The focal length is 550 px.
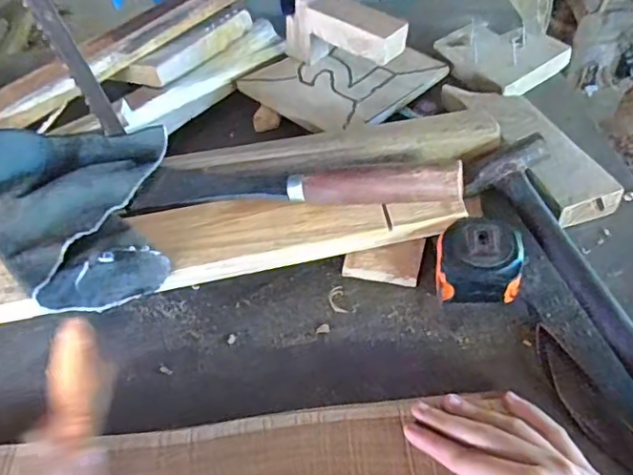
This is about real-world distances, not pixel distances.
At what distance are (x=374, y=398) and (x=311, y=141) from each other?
231 millimetres

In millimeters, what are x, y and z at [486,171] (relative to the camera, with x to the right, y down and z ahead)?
(142, -56, 451)

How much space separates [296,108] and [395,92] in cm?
10.6

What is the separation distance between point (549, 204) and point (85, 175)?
1.236 feet

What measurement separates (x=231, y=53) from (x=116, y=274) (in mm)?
311

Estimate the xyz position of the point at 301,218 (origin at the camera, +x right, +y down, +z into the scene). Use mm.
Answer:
(-12, -14, 423)

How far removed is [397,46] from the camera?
53.1 cm

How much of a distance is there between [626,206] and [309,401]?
311 millimetres

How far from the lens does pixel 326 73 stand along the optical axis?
590mm

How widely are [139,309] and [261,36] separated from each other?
350 millimetres

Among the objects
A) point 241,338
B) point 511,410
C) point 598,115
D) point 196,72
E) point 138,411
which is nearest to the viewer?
point 511,410

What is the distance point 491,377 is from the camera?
37.3 centimetres

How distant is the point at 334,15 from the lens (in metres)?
0.535

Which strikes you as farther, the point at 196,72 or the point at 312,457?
the point at 196,72

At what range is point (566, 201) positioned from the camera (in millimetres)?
433

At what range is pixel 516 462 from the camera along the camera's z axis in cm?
29.4

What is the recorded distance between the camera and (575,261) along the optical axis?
1.280 feet

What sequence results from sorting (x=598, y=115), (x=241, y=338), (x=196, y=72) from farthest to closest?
(x=598, y=115) → (x=196, y=72) → (x=241, y=338)

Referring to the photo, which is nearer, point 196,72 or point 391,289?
point 391,289

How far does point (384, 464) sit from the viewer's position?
331 mm

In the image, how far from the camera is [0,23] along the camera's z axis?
2125mm

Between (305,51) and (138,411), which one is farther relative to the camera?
(305,51)

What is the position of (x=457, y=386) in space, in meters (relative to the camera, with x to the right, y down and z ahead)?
(0.097, 0.102, 0.371)
